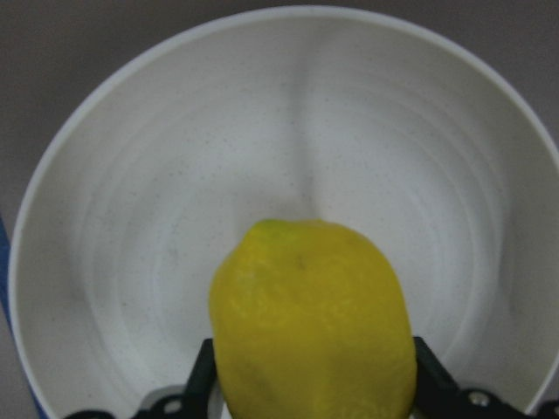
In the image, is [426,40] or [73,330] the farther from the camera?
[73,330]

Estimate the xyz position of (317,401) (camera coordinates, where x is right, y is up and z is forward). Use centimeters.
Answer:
(1.0, -5.1, 10.7)

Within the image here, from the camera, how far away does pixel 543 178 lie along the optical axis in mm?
142

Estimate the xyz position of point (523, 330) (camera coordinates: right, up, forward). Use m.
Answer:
(0.096, -0.048, 0.161)

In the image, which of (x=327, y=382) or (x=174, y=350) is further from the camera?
(x=174, y=350)

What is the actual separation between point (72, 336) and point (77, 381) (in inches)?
0.69

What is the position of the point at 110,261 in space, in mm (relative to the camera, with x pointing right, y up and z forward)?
(-64, -19, 152)

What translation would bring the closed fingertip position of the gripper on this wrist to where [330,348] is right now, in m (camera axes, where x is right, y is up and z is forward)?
(0.001, 0.021, -0.052)

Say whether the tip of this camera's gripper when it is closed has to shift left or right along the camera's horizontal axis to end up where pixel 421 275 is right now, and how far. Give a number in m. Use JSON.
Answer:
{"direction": "right", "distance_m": 0.046}

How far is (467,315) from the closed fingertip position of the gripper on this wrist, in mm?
68

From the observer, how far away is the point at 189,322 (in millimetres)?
164

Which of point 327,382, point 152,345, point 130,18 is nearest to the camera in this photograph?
point 327,382

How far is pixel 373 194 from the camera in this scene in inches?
6.15

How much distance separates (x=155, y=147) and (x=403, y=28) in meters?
0.089

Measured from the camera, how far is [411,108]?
14.5 centimetres

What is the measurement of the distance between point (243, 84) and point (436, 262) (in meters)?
0.103

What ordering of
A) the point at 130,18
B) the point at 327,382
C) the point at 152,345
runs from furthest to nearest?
1. the point at 152,345
2. the point at 130,18
3. the point at 327,382

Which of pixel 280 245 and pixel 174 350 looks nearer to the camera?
pixel 280 245

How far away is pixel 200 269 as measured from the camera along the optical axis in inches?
6.23

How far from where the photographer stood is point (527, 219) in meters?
0.152

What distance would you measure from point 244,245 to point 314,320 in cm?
3.0

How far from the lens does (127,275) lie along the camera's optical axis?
15.5cm

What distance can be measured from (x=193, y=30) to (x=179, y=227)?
0.228 feet

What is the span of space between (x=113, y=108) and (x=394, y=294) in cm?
11.7

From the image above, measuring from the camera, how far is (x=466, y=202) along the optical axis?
0.158 m

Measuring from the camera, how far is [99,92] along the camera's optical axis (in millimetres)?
117
